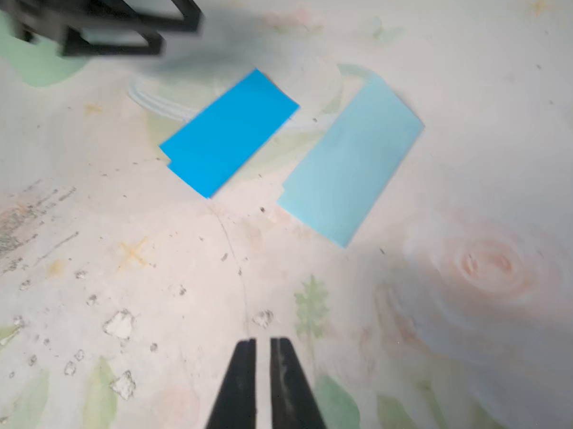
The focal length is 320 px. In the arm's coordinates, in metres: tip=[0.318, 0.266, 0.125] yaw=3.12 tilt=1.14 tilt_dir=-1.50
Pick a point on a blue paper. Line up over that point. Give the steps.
Blue paper: pixel (334, 185)
Going straight down, the gripper lands at: (295, 394)
Gap right in the image: about 0.039 m
Gap up in the image: about 0.121 m
Image right, in the arm's axes = (cos(yaw), sin(yaw)) = (cos(3.12), sin(3.12)) = (-1.000, 0.022)
Image up, in the arm's axes = (-sin(yaw), cos(yaw)) = (-0.022, -1.000)
Move = gap right * image right + gap up * image up = 0.039 * (-1.000, 0.022) + 0.121 * (-0.022, -1.000) = (-0.042, -0.120) m
Goal = tip + move = (0.318, 0.266) + (-0.042, -0.120) = (0.276, 0.146) m
Length of the move = sqrt((-0.042)^2 + (-0.120)^2) = 0.127 m
Already lined up (within 0.02 m)? 0.127 >= 0.02, so no
